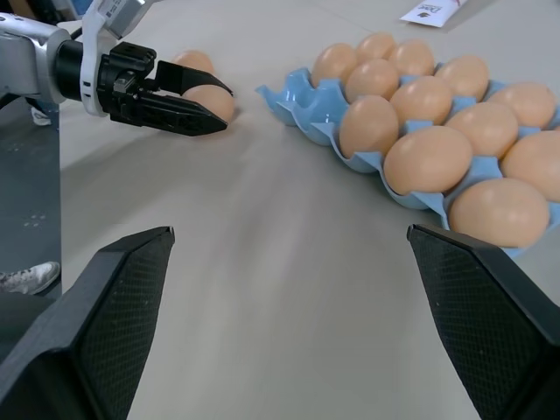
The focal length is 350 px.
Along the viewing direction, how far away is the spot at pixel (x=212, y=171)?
276 mm

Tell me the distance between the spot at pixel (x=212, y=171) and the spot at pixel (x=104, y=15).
142 mm

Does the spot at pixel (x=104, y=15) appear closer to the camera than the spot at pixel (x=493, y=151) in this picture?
nope

